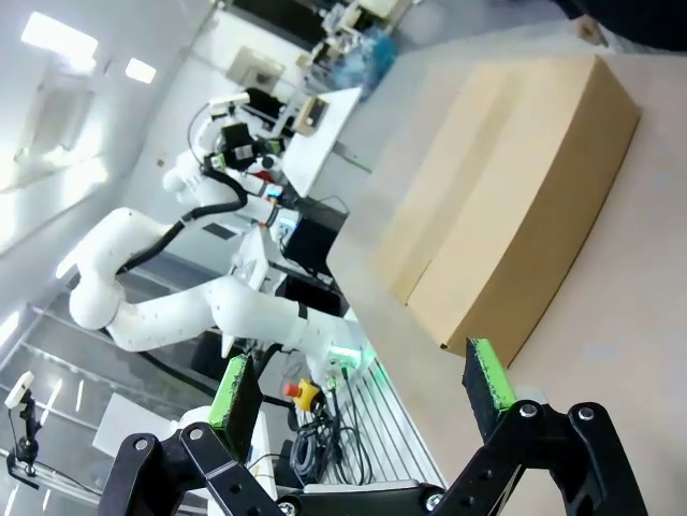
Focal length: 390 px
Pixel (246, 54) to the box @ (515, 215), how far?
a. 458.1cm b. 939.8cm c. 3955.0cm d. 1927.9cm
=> a
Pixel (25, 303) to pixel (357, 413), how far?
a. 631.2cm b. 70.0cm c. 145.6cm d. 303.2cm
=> d
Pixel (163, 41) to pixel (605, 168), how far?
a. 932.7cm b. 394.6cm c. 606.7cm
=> b
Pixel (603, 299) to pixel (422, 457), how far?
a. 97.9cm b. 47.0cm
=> b
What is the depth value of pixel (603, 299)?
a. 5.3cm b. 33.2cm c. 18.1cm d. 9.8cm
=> b
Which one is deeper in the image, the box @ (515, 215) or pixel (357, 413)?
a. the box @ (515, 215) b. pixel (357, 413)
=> b
